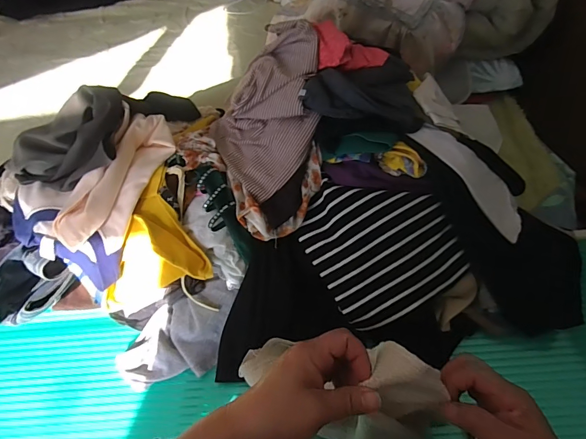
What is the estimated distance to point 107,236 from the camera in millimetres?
527

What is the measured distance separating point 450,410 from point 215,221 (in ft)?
1.143

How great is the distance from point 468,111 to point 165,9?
1186mm

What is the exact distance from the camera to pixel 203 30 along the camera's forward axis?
1.237 metres

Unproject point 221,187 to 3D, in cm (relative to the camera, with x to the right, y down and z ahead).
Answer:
(-10.4, -4.8, 52.7)

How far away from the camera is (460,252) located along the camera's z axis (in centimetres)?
53.8

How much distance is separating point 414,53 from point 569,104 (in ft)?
1.136

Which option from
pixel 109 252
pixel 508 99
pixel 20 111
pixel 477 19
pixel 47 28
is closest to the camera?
pixel 109 252

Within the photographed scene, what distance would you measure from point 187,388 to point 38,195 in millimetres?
372

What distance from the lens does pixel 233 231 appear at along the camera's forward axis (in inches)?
21.01

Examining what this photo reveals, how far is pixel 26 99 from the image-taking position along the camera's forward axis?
1.109 meters

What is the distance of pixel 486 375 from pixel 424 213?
0.252 metres

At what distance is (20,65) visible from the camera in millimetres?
1204

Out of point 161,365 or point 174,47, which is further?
point 174,47

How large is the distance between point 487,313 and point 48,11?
1794 millimetres

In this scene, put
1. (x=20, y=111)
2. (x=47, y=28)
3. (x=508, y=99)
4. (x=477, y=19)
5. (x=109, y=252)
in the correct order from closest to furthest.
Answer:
(x=109, y=252), (x=477, y=19), (x=508, y=99), (x=20, y=111), (x=47, y=28)

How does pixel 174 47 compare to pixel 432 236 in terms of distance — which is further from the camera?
pixel 174 47

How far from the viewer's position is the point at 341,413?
298 mm

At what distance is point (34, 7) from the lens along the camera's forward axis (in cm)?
137.5

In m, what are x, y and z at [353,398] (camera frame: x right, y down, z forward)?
(0.048, 0.139, 0.303)

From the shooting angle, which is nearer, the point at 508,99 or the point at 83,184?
the point at 83,184

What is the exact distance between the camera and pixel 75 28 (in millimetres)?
1306

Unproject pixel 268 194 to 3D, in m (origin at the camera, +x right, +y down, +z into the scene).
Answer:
(-0.036, -0.038, 0.537)
